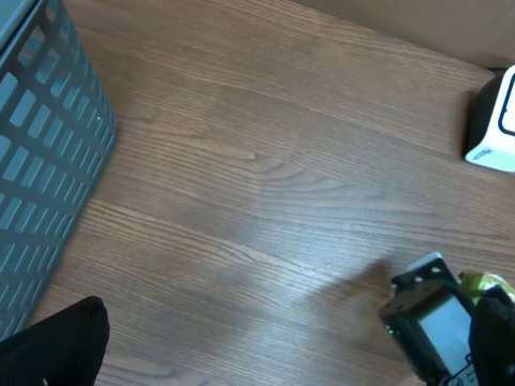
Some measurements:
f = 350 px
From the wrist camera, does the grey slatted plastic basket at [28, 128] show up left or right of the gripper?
Left

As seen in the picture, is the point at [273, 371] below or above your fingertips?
Below

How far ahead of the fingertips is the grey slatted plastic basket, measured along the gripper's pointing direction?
7.0 inches

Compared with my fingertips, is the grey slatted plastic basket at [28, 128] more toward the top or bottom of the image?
Top

